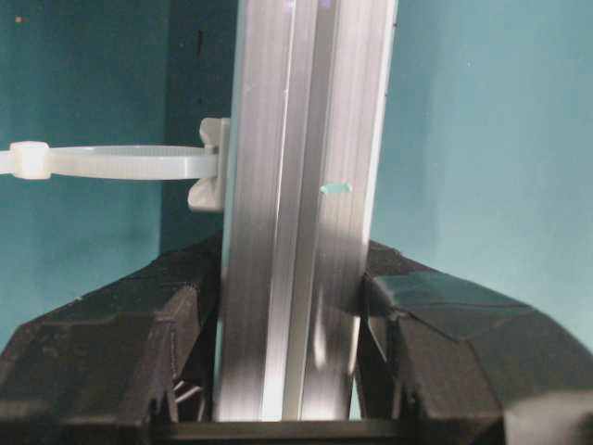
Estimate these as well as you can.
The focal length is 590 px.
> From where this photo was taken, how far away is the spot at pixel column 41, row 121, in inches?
roughly 6.1 inches
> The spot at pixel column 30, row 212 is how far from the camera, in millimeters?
roughly 160 millimeters
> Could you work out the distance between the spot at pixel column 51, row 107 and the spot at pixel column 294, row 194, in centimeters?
roughly 7.9 centimeters
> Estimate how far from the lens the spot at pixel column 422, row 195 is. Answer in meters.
roughly 0.164 meters
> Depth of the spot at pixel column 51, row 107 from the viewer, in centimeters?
roughly 15.3 centimeters
